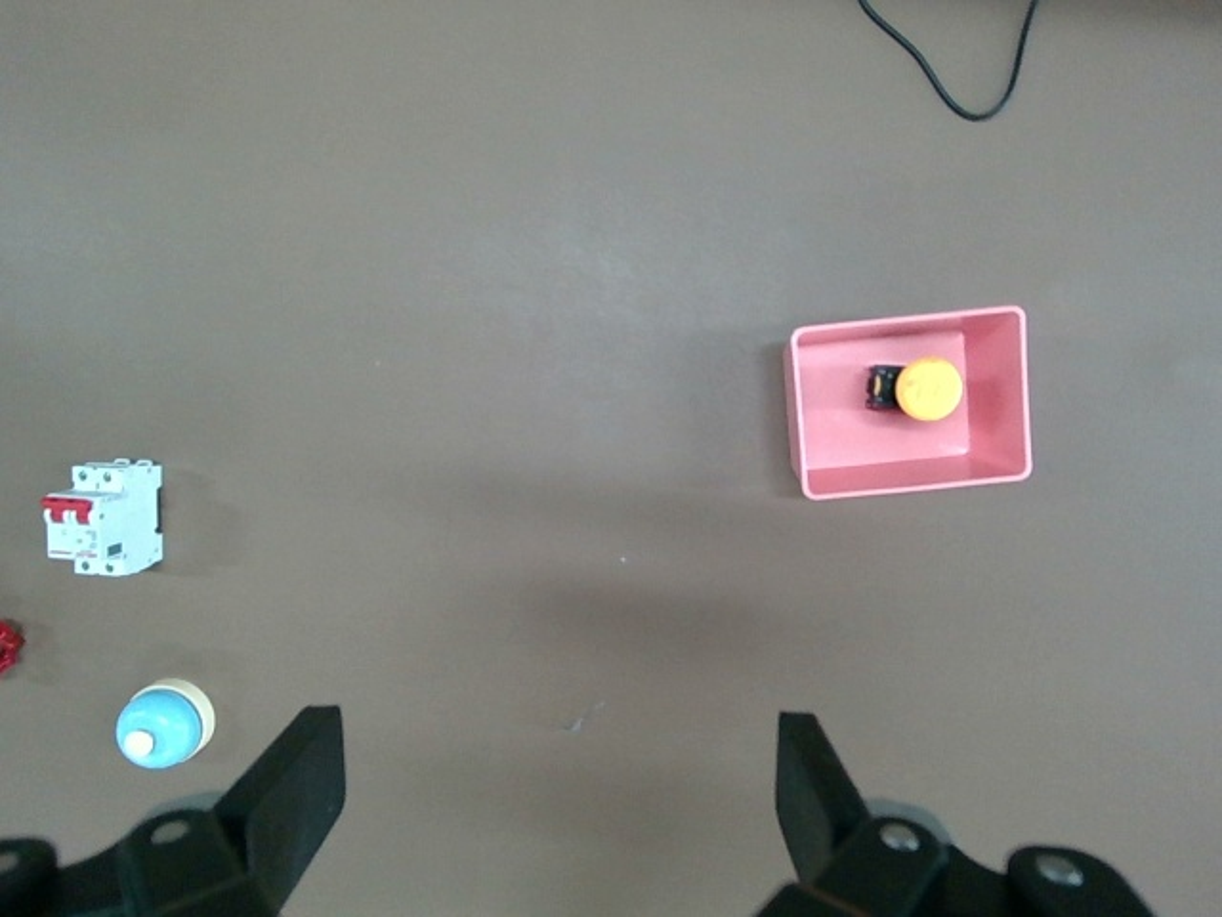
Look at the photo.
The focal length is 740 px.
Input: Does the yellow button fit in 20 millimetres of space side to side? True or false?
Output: False
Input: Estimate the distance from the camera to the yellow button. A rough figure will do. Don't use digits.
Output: Four hundred forty-seven millimetres
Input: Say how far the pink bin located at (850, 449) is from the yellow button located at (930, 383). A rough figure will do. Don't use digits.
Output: Ninety-six millimetres
